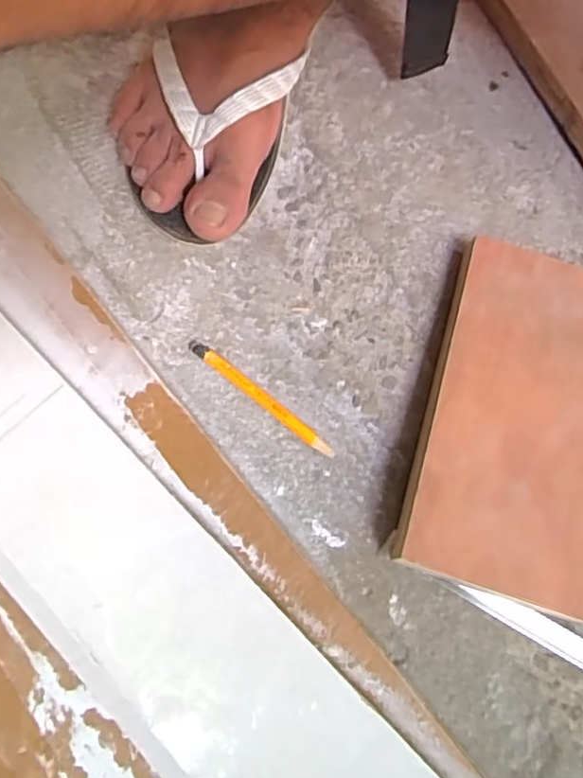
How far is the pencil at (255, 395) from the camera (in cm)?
35.9
